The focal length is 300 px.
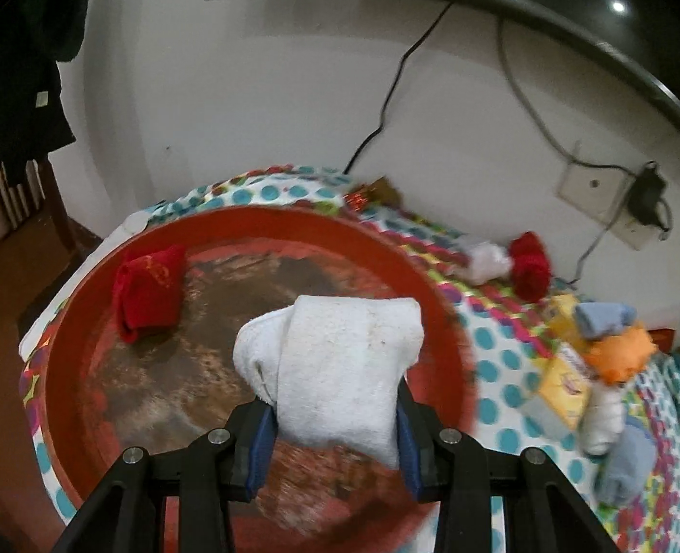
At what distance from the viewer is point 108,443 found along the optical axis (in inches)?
5.23

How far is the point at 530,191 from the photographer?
33.0cm

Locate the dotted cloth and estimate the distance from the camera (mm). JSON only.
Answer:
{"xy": [504, 353], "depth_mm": 248}

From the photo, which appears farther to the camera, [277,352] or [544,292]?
[544,292]

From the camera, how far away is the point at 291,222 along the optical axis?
314 millimetres

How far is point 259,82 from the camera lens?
1.318 ft

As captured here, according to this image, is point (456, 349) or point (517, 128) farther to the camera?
point (517, 128)

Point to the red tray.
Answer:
[65,363]

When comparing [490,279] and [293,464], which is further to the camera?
[490,279]

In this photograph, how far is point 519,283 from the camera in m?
0.311

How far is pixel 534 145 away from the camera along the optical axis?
293 mm

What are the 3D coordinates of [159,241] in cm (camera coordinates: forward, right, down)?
(25.9, -18.1, -3.9)

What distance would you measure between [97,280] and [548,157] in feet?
1.697

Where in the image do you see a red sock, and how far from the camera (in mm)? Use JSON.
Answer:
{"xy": [150, 293], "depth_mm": 194}

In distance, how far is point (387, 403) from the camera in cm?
9.1

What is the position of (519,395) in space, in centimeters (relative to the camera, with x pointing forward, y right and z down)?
(21.4, 16.1, 10.2)

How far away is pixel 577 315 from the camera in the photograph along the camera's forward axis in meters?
0.249

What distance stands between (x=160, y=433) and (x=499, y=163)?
1.489 feet

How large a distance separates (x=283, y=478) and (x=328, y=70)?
46.7 centimetres

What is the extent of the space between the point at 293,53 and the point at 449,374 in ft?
1.513
